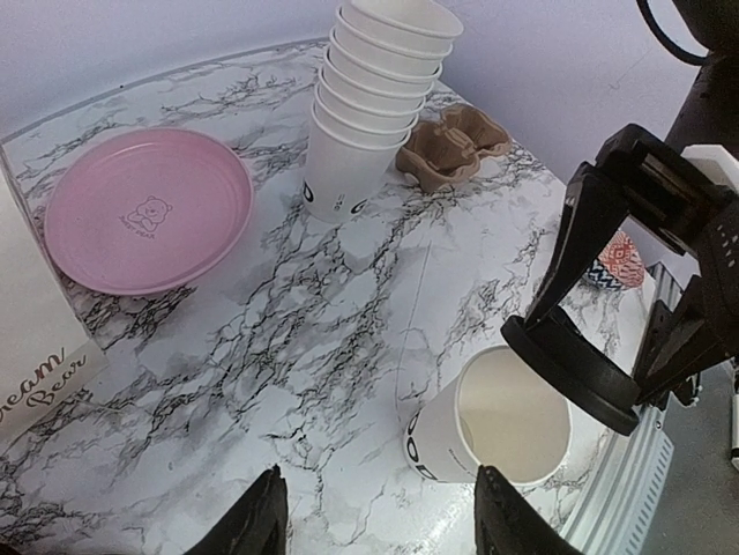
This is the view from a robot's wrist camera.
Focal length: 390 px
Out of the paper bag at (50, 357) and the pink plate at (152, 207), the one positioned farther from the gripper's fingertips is the pink plate.
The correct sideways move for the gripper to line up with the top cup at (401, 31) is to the right.
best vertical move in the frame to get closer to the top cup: up
